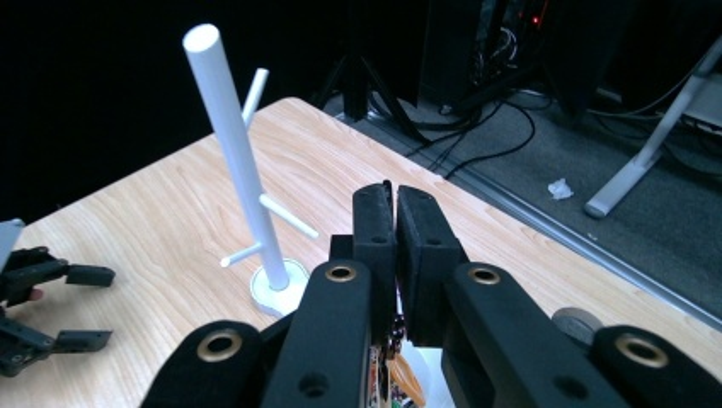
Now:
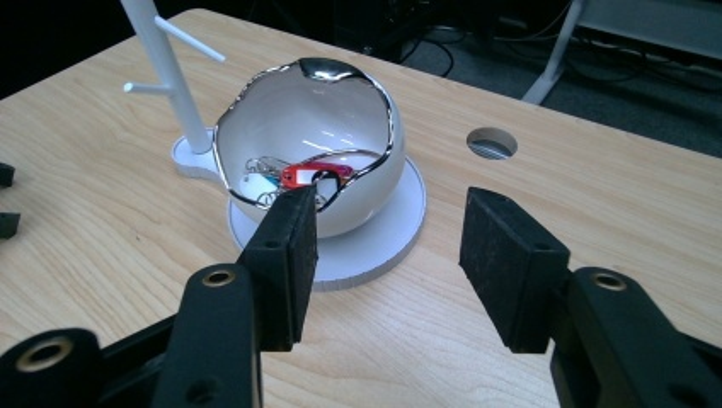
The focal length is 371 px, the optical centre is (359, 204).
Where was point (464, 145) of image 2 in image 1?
hidden
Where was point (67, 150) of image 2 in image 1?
[160, 252]
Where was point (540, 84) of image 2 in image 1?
[630, 169]
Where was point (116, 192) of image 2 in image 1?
[195, 315]
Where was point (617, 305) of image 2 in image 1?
on the gripper
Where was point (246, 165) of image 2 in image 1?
hidden
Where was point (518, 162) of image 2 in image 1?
hidden
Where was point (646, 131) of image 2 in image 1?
out of view
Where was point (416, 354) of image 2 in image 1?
out of view
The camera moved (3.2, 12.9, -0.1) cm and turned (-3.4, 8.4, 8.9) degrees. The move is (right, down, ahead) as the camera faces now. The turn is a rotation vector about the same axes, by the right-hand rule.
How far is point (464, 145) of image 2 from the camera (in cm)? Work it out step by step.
Match in image 1: hidden, so can't triangulate
Depth ≈ 37.1 cm
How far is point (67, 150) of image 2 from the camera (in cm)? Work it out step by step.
Match in image 1: (160, 252)
Lens distortion: small
Without the rotation = (160, 252) rotated by (3.4, -8.4, -8.9) degrees = (95, 270)
Parallax in y = 270 − 150 = 120 px
Pixels from centre = 270 − 204 = 66 px
Depth = (focal length × move down − pixels from centre × move ahead) ÷ parallax = (371 × 12.9 − 66 × (-0.1)) ÷ 120 = (4785.9 − (-6.6)) ÷ 120 = 4792.5 ÷ 120 = 39.9 cm
